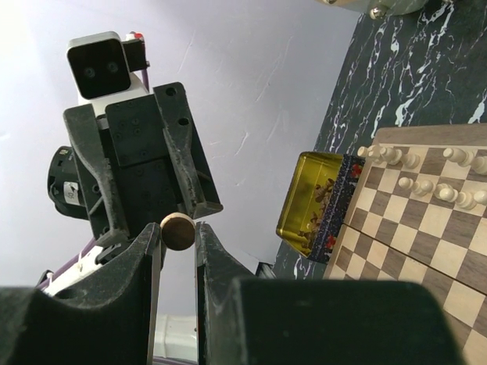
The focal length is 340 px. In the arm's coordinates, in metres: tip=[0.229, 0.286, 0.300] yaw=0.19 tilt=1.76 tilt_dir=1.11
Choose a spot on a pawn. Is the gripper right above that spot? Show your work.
Pawn: pixel (486, 198)
Where the gripper would land: right of the picture
Offset right in the picture: about 0.062 m, after correcting for the viewing angle (in raw pixels, the point is left of the landing spot)
Offset up in the picture: about 0.108 m
Picture right, in the arm's axes = (cos(yaw), sin(yaw)) = (cos(0.19), sin(0.19)) = (0.982, 0.189)
Picture up, in the arm's axes = (-sin(yaw), cos(yaw)) = (-0.189, 0.982)
Move = offset right * picture right + offset up * picture up = 0.062 * (0.982, 0.189) + 0.108 * (-0.189, 0.982) = (0.040, 0.118) m
Goal = tip + move = (0.229, 0.286) + (0.040, 0.118) = (0.269, 0.404) m
Distance to move = sqrt(0.040^2 + 0.118^2) = 0.125 m
Lined up (within 0.02 m)? 0.125 >= 0.02, so no
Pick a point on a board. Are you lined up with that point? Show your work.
Board: pixel (422, 241)
Where the gripper would land: right of the picture
Offset right in the picture: about 0.006 m, after correcting for the viewing angle (in raw pixels, the point is left of the landing spot)
Offset up in the picture: about 0.179 m
Picture right, in the arm's axes = (cos(yaw), sin(yaw)) = (cos(0.19), sin(0.19)) = (0.982, 0.189)
Picture up, in the arm's axes = (-sin(yaw), cos(yaw)) = (-0.189, 0.982)
Move = offset right * picture right + offset up * picture up = 0.006 * (0.982, 0.189) + 0.179 * (-0.189, 0.982) = (-0.028, 0.177) m
Goal = tip + move = (0.229, 0.286) + (-0.028, 0.177) = (0.201, 0.463) m
Distance to move = sqrt((-0.028)^2 + 0.177^2) = 0.179 m
Lined up (within 0.02 m)? 0.179 >= 0.02, so no
